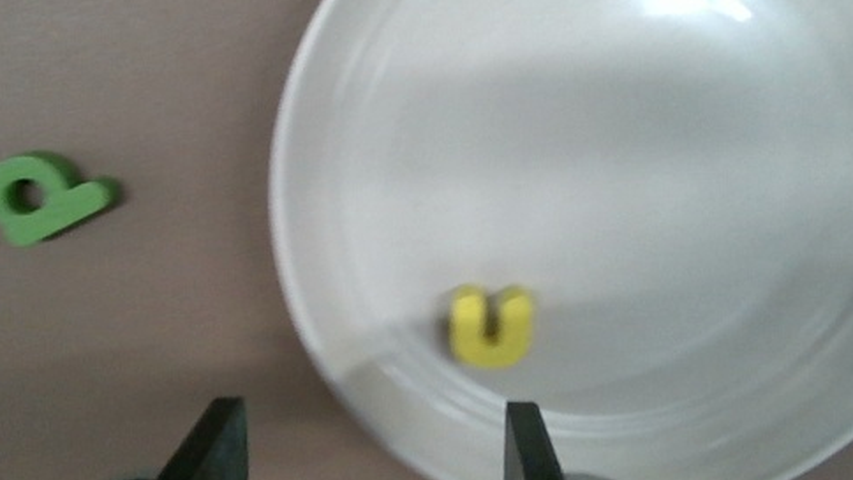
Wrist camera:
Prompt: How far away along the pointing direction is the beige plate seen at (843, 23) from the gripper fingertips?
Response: 0.036 meters

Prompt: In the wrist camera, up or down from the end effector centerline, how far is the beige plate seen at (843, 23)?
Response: 0.102 meters up

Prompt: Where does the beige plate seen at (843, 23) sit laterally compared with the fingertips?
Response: 0.129 meters to the right

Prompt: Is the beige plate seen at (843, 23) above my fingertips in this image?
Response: yes

